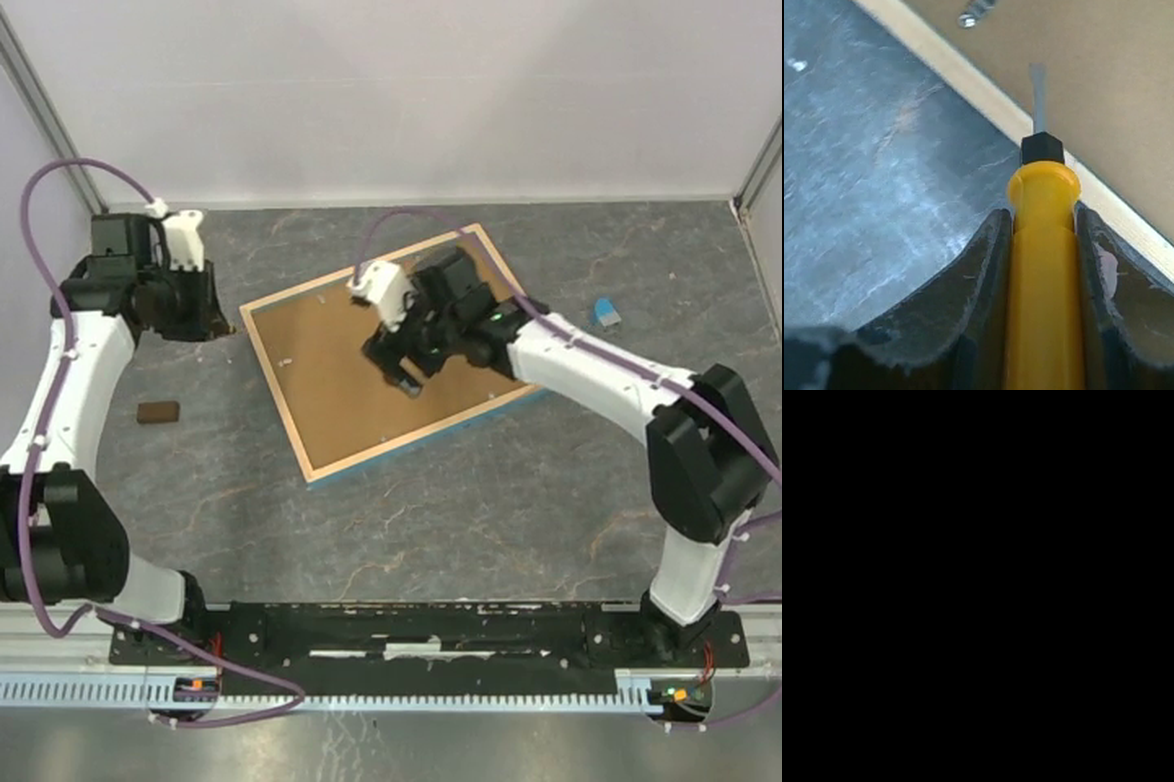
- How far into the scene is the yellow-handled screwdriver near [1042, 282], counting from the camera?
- Roughly 11.7 cm
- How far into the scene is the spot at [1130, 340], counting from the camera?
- Roughly 6.8 cm
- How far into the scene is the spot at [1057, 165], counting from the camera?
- Roughly 14.9 cm
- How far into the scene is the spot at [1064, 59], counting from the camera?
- Roughly 28.3 cm
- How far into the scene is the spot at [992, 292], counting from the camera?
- Roughly 9.5 cm
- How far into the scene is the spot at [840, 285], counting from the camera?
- Roughly 32.1 cm
